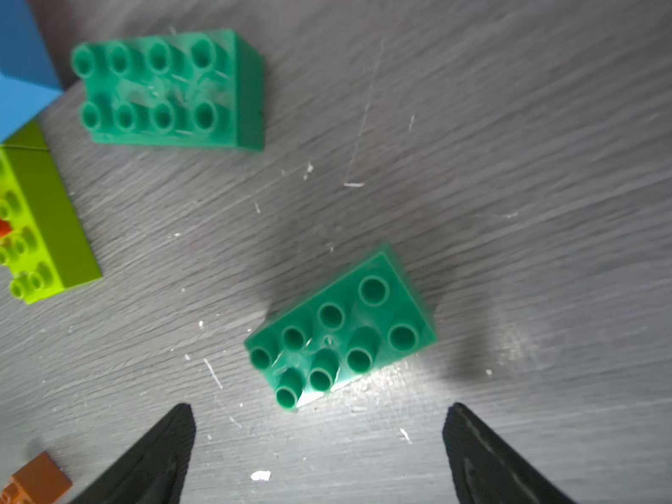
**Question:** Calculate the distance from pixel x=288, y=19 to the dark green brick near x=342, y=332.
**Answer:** approx. 10.1 cm

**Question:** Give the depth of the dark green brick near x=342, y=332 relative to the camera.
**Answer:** approx. 9.7 cm

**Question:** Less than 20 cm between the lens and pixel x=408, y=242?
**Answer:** yes

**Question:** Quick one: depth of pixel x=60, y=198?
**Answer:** approx. 13.4 cm

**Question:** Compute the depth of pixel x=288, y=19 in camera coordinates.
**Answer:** approx. 9.7 cm

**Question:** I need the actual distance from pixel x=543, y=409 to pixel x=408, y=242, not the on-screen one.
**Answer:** approx. 7.2 cm

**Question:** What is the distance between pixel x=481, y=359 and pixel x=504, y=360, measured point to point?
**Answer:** approx. 0.7 cm

